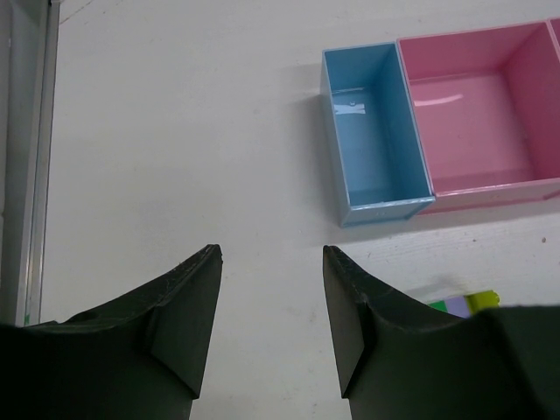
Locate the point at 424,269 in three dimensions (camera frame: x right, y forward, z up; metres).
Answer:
(0.145, 0.348, -0.055)

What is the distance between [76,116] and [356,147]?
0.338 meters

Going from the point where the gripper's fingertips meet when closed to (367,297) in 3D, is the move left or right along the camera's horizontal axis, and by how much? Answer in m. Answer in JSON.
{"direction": "right", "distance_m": 0.027}

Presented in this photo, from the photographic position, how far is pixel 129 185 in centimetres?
38.6

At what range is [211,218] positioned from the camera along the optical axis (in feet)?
1.220

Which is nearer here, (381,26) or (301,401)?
(301,401)

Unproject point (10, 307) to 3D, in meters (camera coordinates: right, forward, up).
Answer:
(-0.301, 0.374, -0.102)

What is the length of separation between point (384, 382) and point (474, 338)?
0.033 metres

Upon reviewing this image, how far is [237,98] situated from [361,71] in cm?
14.6

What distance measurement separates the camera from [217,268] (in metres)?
0.145

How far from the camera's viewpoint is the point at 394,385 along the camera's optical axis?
6.1 cm

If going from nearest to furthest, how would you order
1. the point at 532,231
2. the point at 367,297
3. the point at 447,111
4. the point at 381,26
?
the point at 367,297 < the point at 532,231 < the point at 447,111 < the point at 381,26

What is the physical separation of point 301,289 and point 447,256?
15.4 cm

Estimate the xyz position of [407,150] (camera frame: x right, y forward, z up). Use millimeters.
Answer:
(122, 333, 63)

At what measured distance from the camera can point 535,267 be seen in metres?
0.344

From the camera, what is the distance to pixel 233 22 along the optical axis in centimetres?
43.8

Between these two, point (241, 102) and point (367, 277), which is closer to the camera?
point (367, 277)

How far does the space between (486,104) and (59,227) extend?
50.3cm

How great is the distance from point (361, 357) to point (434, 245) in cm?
31.1

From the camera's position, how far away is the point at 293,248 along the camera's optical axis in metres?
0.360

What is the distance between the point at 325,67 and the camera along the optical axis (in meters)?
0.329

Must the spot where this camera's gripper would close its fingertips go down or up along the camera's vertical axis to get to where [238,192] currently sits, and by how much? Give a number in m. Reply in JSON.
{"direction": "up", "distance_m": 0.040}

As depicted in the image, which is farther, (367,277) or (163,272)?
(163,272)

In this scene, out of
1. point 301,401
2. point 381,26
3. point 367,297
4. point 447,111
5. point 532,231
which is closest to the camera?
point 367,297

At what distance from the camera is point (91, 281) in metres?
0.360

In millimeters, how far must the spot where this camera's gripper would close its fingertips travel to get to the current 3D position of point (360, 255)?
224

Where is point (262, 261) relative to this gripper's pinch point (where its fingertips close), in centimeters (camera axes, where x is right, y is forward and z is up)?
(-1.5, 20.8, -3.2)
